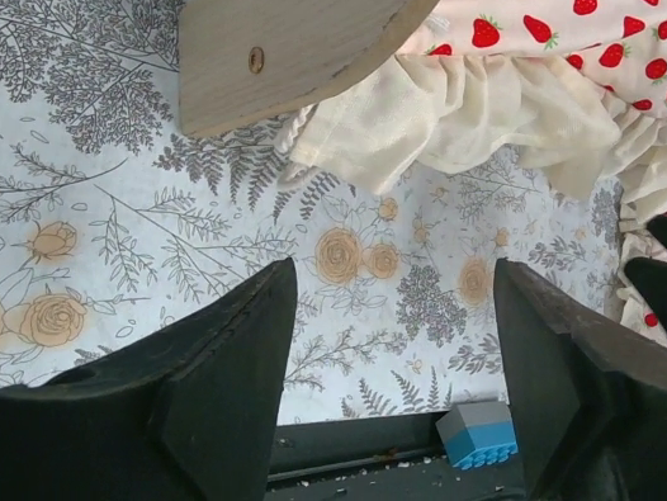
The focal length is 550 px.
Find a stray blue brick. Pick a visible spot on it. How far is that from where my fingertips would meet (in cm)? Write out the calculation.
Where the fingertips would meet: at (399, 271), depth ≈ 14.9 cm
Stray blue brick: at (477, 434), depth ≈ 44.2 cm
Ahead = object depth − fingertip depth = 44.2 − 14.9 = 29.3 cm
Right of the fingertips ≈ 5.9 cm
Down from the fingertips ≈ 17.0 cm
Total distance = √(ahead² + right² + down²) = √(29.3² + 5.9² + 17.0²) = 34.4 cm
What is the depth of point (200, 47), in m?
0.290
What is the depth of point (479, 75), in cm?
28.5
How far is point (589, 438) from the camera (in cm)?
7.4
